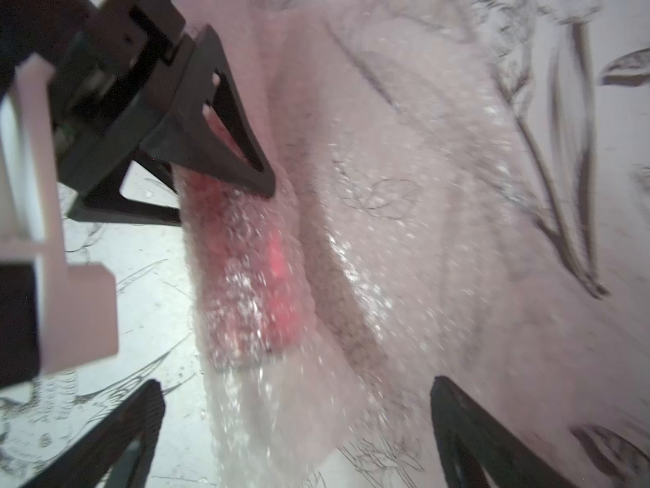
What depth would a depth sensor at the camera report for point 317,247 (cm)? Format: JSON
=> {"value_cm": 19.8}
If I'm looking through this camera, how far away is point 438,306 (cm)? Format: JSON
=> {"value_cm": 19.5}
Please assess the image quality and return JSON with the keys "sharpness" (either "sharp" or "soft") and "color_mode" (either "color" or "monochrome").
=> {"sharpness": "soft", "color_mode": "color"}
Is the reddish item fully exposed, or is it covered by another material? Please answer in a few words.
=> Covered by translucent wrapping
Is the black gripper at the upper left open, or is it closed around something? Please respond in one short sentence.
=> The gripper is closed around a wrapped object.
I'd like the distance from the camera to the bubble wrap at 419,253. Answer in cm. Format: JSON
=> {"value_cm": 19.9}
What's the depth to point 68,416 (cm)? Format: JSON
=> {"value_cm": 17.5}
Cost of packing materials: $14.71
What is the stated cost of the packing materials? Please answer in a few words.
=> $14.71
